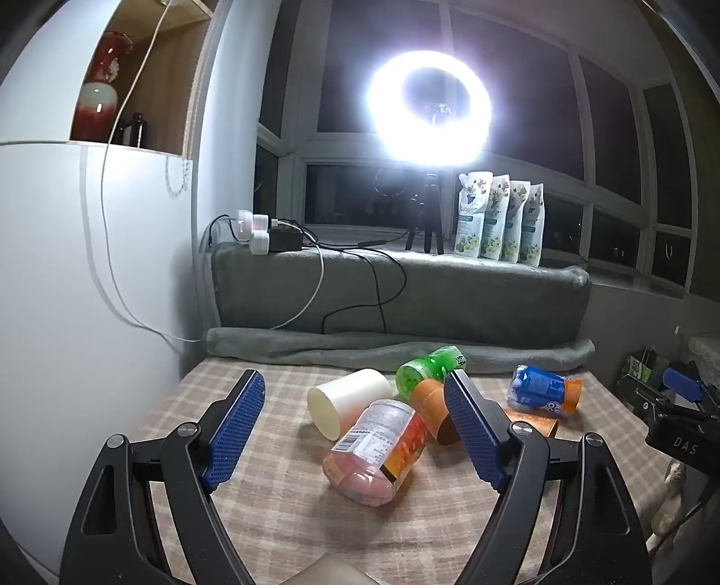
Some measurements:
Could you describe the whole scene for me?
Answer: Several cups and containers lie on their sides on a beige plaid cloth, with the arms of a black gripper in the foreground. Behind them, a lit ring light on a tripod, a row of pouches and some cables sit on a ledge covered in grey fabric. Dark windows fill the background, and a red and white vase stands on a shelf at the upper left.
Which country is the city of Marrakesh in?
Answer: Marrakesh is in Morocco.
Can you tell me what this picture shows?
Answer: A black gripper with blue pads reaches toward a jumble of cups and containers lying on a plaid cloth, with a bright ring light by the windows behind.
Identify the one closer to the camera: the spot at pixel x=422, y=111 or the white cup at pixel x=349, y=401. Use a full sentence.
Answer: In the comparison between the spot at pixel x=422, y=111 and the white cup at pixel x=349, y=401, the closer to the camera is the white cup at pixel x=349, y=401.
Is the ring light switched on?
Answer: Yes, it's glowing brightly.
Range to the spot at pixel x=405, y=461? Use a full sentence.
Answer: From the lens, the spot at pixel x=405, y=461 is about 22.8cm away.
Which one is closer to the lens, the spot at pixel x=434, y=111 or the point at pixel x=428, y=371, in this image? Use a full sentence.
Answer: Between the point at pixel x=428, y=371 and the spot at pixel x=434, y=111, the nearer to the camera turns out to be the point at pixel x=428, y=371.
